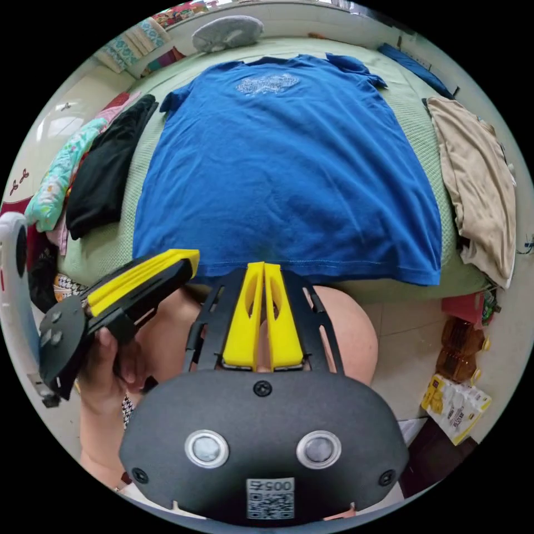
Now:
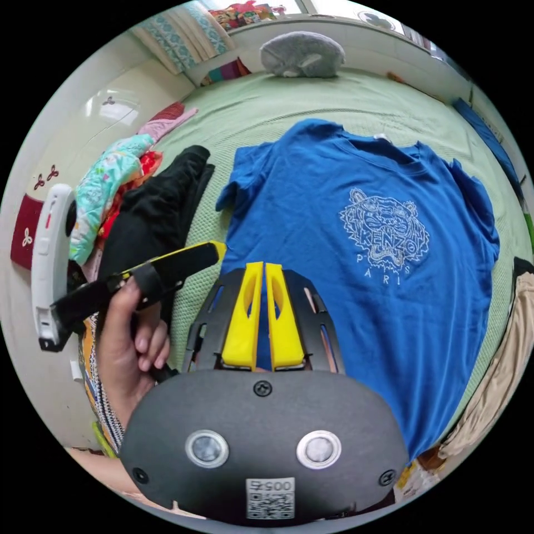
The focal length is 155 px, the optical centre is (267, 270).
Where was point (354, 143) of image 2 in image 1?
[248, 64]
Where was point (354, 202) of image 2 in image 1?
[244, 82]
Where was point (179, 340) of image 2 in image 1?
[129, 201]
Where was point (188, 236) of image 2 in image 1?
[141, 136]
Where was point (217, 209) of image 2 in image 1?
[160, 110]
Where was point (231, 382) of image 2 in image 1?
on the gripper
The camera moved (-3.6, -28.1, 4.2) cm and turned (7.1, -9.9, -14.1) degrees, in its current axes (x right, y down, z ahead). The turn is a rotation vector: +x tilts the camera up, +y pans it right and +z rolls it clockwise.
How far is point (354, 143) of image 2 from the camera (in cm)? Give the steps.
Same point in image 1: (248, 64)
Lens distortion: too large to triangulate
Depth by eye ≈ 18.6 cm
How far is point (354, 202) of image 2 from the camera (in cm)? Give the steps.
Same point in image 1: (244, 82)
Lens distortion: too large to triangulate
Depth by eye ≈ 17.9 cm
